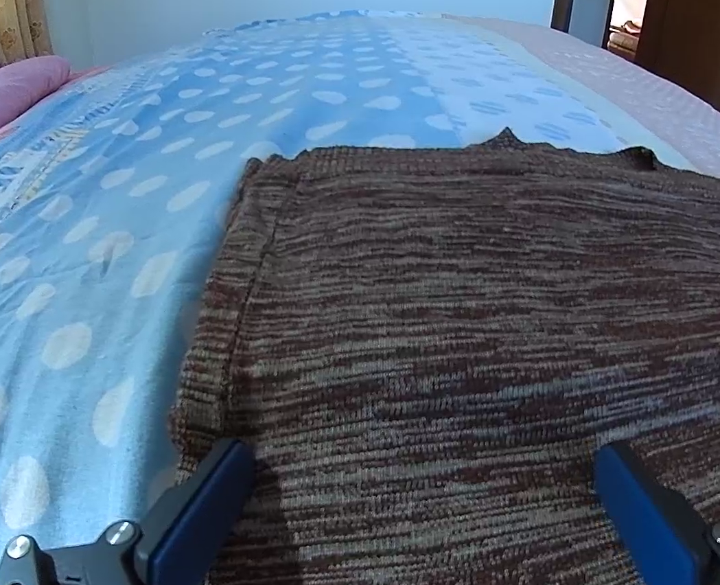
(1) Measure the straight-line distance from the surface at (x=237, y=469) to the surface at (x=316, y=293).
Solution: 7.0 centimeters or so.
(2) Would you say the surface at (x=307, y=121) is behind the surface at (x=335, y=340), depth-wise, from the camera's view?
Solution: yes
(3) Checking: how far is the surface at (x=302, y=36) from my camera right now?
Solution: 69.0 centimeters.
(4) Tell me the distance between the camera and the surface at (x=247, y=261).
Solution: Maybe 16.4 centimeters.
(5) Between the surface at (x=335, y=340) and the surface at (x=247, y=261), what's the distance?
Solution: The distance is about 5.7 centimeters.
